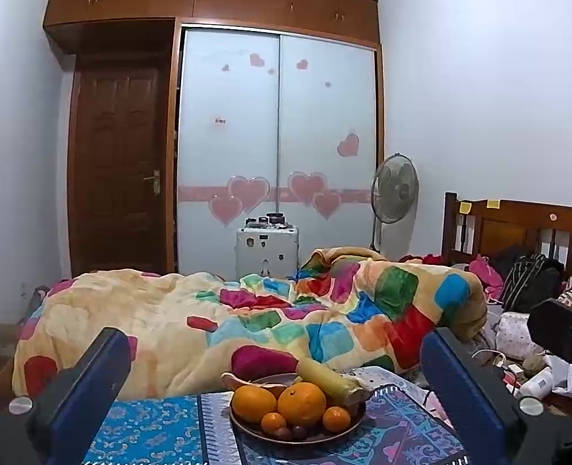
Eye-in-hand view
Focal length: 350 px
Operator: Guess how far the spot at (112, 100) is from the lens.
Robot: 253.5cm
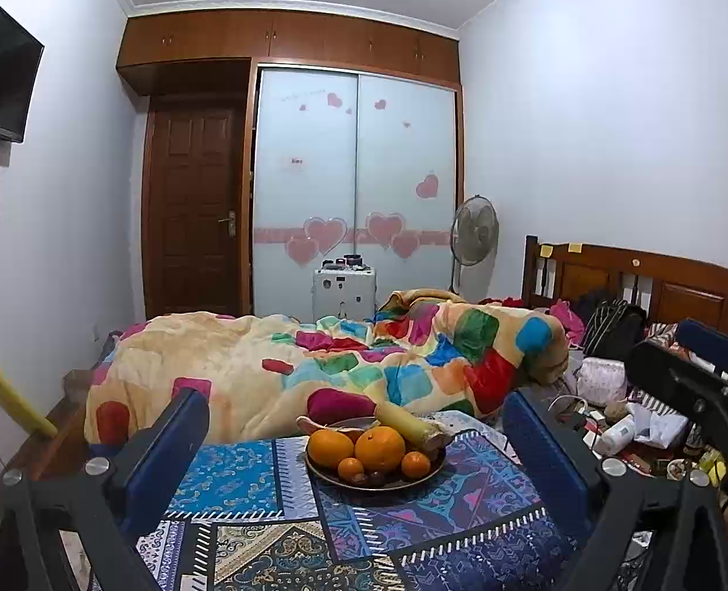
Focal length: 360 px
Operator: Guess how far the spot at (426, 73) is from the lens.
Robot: 226.0cm
